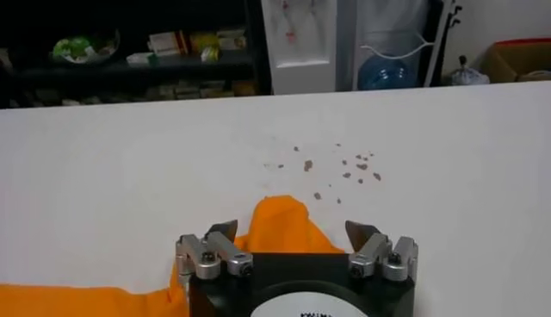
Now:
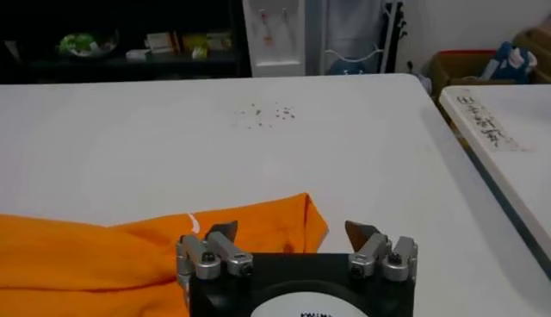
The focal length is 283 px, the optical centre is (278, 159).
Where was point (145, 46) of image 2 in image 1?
[148, 49]
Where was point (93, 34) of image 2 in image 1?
[89, 37]
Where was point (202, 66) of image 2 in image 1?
[213, 70]
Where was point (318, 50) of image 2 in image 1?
[349, 46]
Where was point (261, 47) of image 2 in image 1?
[282, 46]
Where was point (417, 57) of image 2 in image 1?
[471, 49]
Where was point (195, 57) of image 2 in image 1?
[204, 59]
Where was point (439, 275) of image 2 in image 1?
out of view
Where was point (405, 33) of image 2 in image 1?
[457, 21]
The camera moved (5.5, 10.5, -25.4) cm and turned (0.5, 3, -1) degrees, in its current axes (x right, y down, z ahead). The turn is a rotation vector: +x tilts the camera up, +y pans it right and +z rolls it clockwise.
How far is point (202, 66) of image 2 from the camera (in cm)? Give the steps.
Same point in image 1: (213, 70)
Lens distortion: small
Without the rotation = (213, 70) rotated by (-0.5, -3, 1) degrees = (199, 70)
Shift in y = 70 - 66 = 4 px, too small to triangulate
Estimated depth ≈ 167.3 cm
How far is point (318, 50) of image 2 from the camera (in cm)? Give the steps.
Same point in image 1: (349, 46)
Lens distortion: small
Without the rotation = (349, 46) rotated by (-0.5, -3, 1) degrees = (335, 51)
Shift in x = 335 - 318 = 17 px
Pixels from centre = 335 - 278 = 57 px
Depth = (focal length * move right - pixels from centre * move ahead) / shift = (283 * 5.5 - 57 * (-25.4)) / 17 = (1556.5 - (-1447.8)) / 17 = 3004.3 / 17 = 176.7 cm
